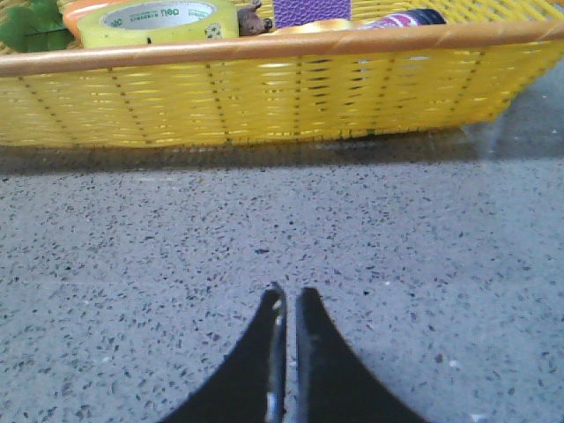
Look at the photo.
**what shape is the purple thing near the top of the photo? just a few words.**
flat-sided and roughly rectangular

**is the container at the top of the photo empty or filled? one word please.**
filled

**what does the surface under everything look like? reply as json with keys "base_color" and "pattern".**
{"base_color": "grey", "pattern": "dark speckles"}

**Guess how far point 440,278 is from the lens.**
I'd say 6.9 inches.

